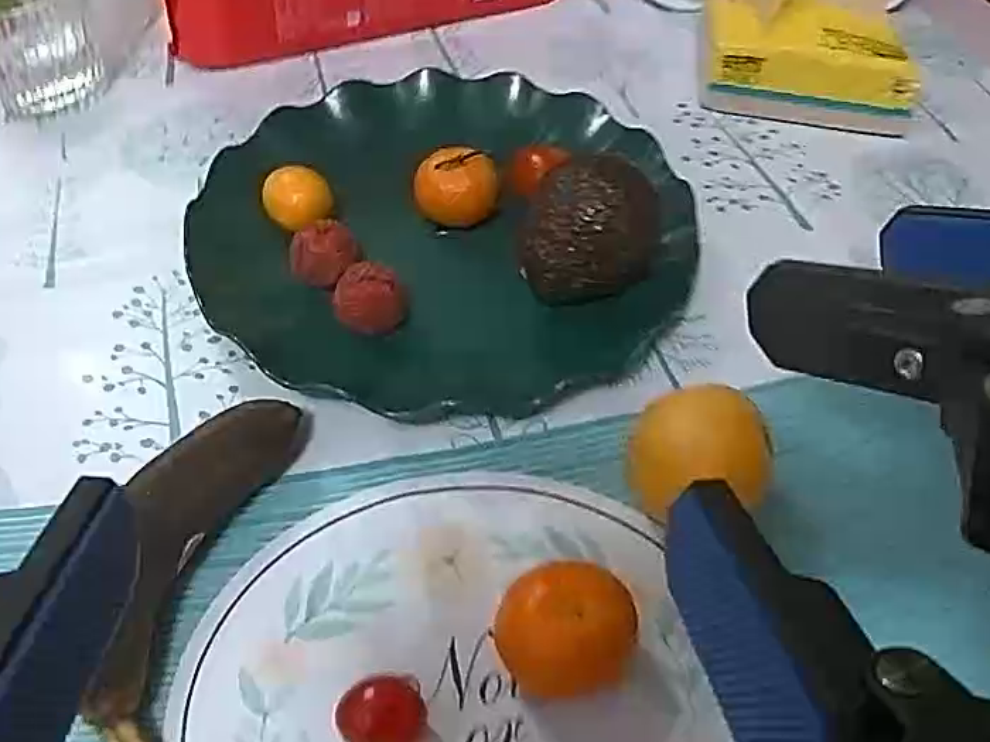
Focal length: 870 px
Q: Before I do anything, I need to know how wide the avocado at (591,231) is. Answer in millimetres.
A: 63
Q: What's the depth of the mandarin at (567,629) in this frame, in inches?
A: 9.6
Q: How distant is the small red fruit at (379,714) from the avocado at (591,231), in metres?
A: 0.208
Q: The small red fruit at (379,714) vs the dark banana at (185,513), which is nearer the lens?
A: small red fruit
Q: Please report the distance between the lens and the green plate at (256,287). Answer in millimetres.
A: 390
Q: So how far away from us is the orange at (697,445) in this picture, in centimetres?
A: 27.7
